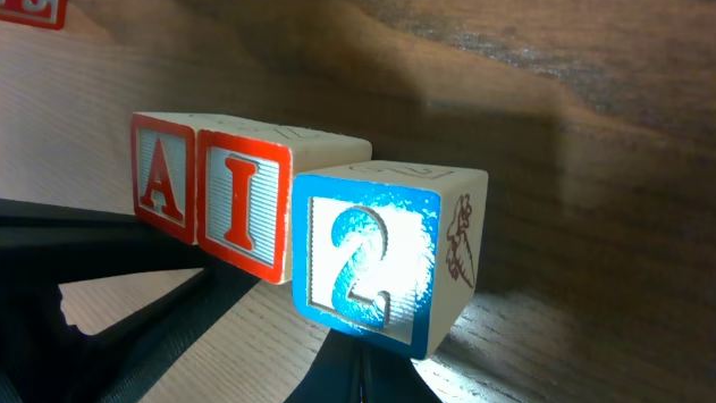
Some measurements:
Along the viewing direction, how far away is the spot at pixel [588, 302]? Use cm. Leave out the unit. 7.3
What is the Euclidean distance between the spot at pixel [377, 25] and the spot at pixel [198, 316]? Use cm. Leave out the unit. 9.3
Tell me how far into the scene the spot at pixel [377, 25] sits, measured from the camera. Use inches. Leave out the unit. 3.5
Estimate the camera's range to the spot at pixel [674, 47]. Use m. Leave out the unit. 0.060
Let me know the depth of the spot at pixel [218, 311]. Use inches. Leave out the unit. 4.3
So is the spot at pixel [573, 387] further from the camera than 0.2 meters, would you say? No.
